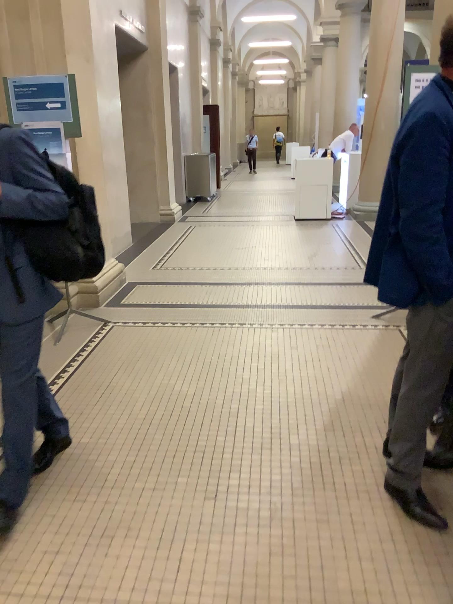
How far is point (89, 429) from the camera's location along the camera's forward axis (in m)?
2.54

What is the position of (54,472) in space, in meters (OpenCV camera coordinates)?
(-0.76, 0.78, 2.22)

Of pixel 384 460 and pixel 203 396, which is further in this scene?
pixel 203 396

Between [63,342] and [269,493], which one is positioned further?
[63,342]

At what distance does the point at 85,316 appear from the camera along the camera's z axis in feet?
13.5

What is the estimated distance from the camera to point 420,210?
1.60 meters

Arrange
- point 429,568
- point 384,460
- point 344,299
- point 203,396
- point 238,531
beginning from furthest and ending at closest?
point 344,299
point 203,396
point 384,460
point 238,531
point 429,568

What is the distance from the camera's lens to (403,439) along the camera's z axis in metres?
1.95

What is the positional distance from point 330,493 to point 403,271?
0.97 meters

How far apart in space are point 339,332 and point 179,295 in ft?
5.06

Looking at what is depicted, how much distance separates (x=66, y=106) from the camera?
11.7 ft

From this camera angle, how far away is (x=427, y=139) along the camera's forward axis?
5.11ft

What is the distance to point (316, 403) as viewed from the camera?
2.74 meters

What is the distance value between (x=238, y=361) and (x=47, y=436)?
1423 millimetres

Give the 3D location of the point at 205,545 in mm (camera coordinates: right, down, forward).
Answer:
(-73, 897, 1801)

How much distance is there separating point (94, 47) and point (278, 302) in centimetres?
271

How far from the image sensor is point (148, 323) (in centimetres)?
399

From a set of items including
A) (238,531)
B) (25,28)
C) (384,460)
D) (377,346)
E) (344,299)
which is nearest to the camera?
(238,531)

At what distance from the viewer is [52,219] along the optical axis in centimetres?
185

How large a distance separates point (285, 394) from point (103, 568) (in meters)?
1.42

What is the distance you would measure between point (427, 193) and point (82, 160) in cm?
341

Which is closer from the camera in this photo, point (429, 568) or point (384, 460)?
point (429, 568)

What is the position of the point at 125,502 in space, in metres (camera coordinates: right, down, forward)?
(-0.41, 0.84, 2.03)
